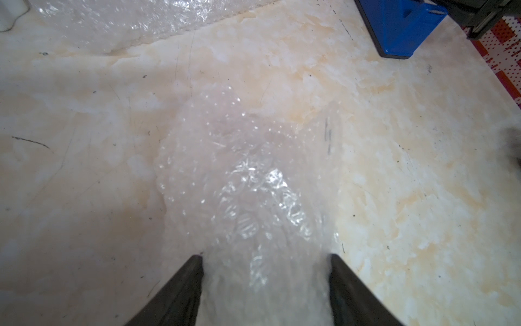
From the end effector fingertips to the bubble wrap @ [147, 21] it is 212mm.
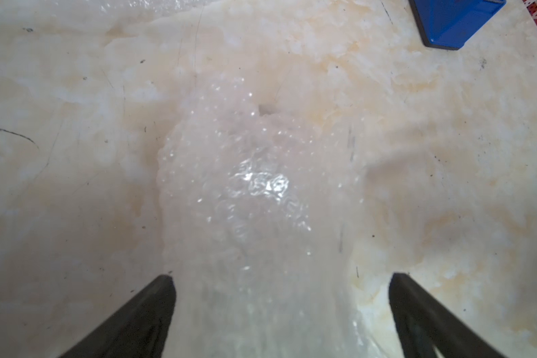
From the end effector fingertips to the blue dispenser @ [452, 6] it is 339mm.
